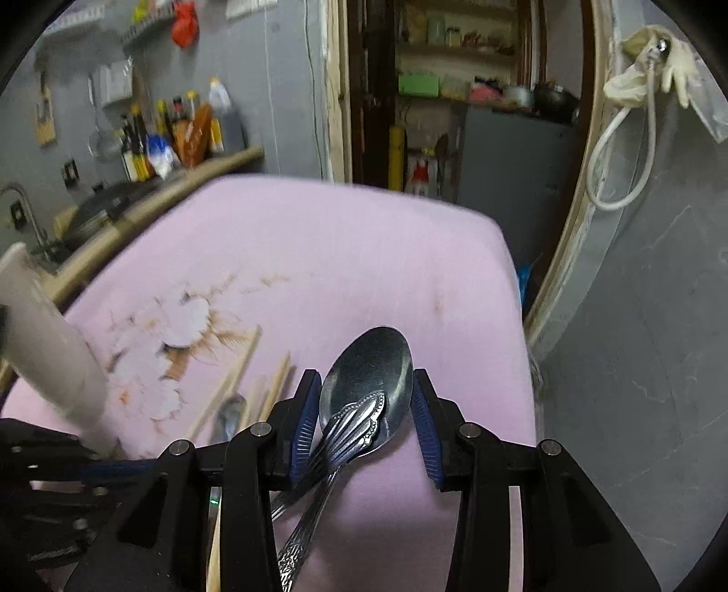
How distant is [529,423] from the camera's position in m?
0.133

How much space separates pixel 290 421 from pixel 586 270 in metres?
0.909

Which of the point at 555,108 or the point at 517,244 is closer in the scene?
the point at 555,108

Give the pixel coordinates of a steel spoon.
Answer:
[372, 359]

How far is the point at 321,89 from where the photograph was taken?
22.00 inches

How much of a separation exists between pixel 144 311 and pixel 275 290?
0.137 metres

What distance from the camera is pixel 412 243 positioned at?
0.854 feet

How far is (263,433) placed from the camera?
0.246 feet

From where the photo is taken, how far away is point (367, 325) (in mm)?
189

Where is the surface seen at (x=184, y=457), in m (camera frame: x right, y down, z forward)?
(-0.050, 0.043, 0.059)

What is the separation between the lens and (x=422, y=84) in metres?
1.287

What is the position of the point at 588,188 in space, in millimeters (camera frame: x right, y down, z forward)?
(596, -302, 502)

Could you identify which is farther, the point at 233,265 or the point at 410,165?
the point at 410,165

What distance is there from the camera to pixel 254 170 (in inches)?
29.62

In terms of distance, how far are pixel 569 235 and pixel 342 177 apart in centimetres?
68.4

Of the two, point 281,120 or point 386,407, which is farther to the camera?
point 281,120

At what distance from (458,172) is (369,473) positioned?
1090 mm

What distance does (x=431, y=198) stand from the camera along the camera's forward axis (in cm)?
156.2
